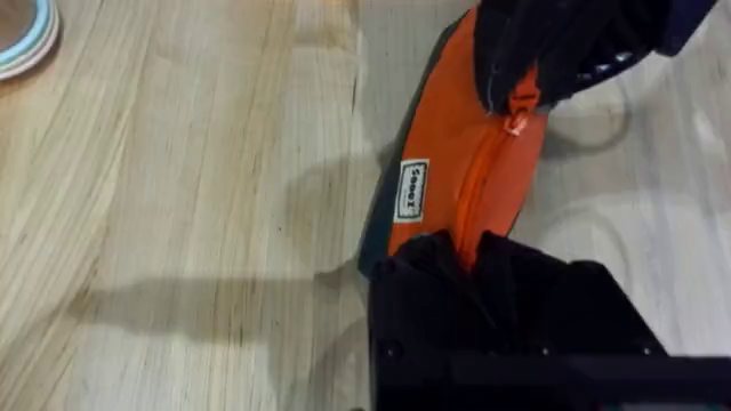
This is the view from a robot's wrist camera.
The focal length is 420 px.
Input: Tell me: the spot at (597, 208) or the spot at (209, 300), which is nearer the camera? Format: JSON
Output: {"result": "spot at (209, 300)"}
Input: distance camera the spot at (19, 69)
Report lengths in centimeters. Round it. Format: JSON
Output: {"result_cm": 24}
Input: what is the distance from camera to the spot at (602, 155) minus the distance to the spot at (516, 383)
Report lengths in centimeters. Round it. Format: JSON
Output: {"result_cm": 24}
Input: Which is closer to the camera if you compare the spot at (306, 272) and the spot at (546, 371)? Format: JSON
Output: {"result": "spot at (546, 371)"}
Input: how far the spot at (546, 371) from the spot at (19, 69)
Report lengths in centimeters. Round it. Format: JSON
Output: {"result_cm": 30}
